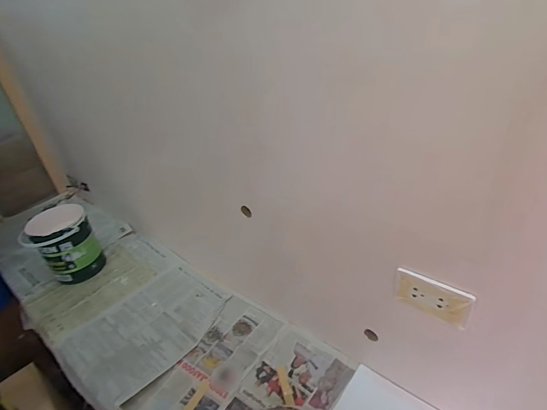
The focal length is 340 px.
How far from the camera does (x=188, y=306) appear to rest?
972 millimetres

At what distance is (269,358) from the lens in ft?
2.707

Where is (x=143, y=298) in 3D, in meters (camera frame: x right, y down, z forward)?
(-0.386, 0.277, 1.005)

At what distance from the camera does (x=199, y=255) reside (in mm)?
1112

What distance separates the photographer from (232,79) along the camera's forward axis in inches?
69.74

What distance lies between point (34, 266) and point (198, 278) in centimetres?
57.0

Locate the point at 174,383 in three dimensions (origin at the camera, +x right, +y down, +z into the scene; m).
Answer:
(-0.232, 0.417, 0.791)

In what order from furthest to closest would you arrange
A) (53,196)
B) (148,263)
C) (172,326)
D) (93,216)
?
(53,196), (93,216), (148,263), (172,326)

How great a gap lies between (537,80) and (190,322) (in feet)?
2.922

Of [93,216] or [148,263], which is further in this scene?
[93,216]

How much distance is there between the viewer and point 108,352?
2.831 ft

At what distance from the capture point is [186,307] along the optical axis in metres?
0.966

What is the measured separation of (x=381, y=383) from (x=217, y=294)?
490mm

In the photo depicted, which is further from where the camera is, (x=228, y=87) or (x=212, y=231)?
(x=228, y=87)

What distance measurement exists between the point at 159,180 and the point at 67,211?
619 mm

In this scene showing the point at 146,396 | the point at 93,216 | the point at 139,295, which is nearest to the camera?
the point at 146,396

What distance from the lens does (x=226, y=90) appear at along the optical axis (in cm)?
188.0

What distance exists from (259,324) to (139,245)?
0.532 meters

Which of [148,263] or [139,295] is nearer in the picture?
[139,295]

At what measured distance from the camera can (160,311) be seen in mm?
968

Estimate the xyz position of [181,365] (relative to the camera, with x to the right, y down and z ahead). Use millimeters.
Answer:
(-222, 389, 821)

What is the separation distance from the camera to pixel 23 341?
4.006ft

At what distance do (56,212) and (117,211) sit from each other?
1.020ft
